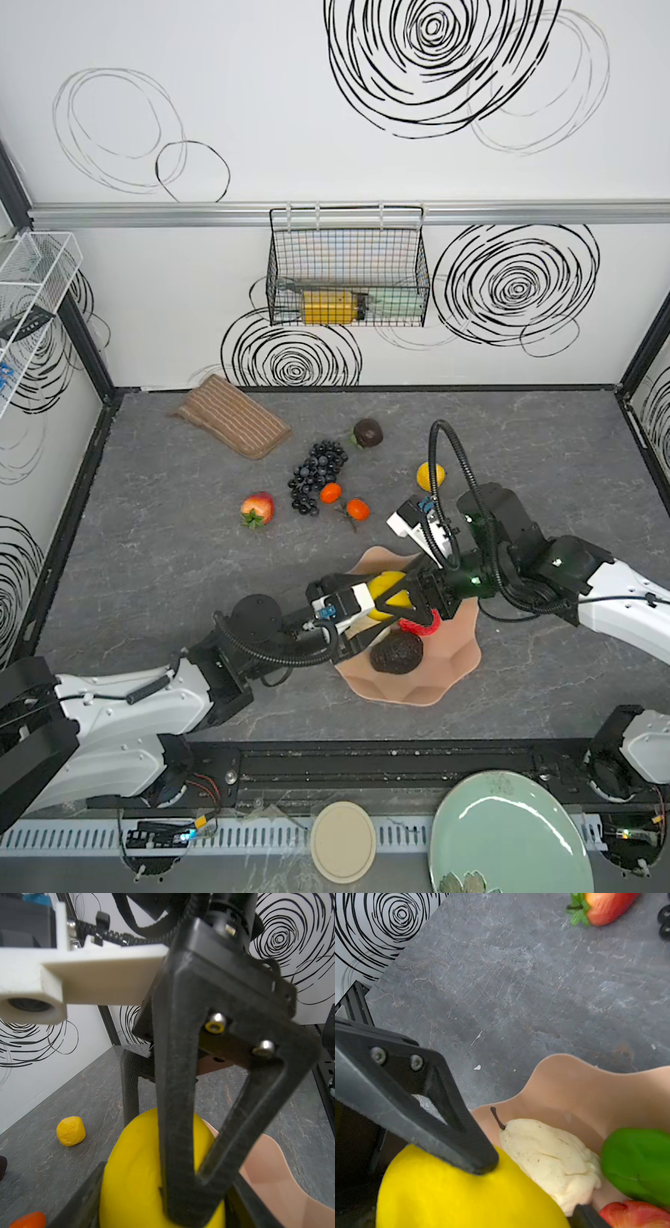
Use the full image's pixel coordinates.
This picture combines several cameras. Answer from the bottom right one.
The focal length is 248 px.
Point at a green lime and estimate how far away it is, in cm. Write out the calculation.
Position in the image: (652, 1165)
Endpoints: (643, 1201), (664, 1131)
Apparent size = sqrt((664 - 643)^2 + (1201 - 1131)^2) = 73 px
Physical size ≈ 4.6 cm
Depth = focal length * physical size / apparent size = 248 * 4.6 / 73 = 15.6 cm
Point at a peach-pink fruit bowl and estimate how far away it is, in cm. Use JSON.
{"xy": [629, 1086], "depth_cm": 19.8}
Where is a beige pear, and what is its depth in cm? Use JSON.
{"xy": [549, 1159], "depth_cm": 18.7}
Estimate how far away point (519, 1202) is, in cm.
7.7
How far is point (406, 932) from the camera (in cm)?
59.6
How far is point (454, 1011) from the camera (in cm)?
40.2
